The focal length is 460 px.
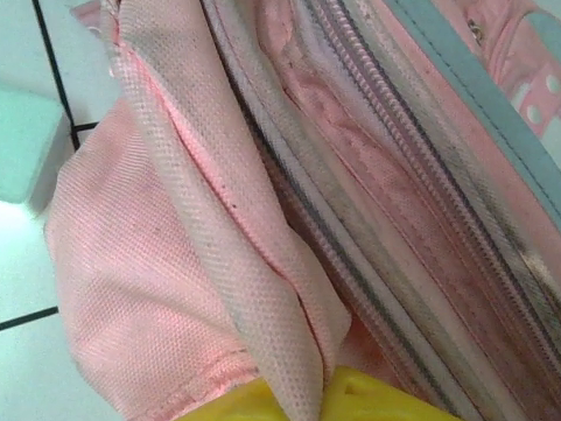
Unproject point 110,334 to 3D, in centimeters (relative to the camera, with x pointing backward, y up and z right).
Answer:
(-10.1, -2.7, -3.7)

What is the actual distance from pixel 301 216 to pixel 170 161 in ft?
0.087

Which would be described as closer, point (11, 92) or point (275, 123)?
point (275, 123)

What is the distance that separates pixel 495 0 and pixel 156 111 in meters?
0.318

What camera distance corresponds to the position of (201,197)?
78 millimetres

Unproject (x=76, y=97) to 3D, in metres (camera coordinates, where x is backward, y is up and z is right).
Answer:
(-0.282, 0.068, -0.122)

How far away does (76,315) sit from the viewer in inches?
4.11

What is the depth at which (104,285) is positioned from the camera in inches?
3.98

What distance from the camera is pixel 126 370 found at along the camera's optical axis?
10.1 centimetres

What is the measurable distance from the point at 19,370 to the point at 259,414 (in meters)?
0.213

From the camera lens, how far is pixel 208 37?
0.091 metres

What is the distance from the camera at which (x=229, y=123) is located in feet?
0.272

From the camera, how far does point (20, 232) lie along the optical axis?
0.252m

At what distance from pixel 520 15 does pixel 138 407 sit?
350 mm

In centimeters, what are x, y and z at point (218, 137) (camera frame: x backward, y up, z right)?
(-8.1, 1.3, -1.1)

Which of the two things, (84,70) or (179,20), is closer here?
(179,20)

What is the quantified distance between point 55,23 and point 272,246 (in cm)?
28.5

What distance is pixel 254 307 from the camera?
0.070 metres

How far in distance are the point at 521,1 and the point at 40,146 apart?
1.093 feet

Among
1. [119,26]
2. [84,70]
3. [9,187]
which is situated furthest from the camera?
[84,70]

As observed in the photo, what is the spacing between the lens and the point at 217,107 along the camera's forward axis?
8.4cm

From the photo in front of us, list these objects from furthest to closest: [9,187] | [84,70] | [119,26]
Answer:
1. [84,70]
2. [9,187]
3. [119,26]

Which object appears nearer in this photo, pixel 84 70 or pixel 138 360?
pixel 138 360
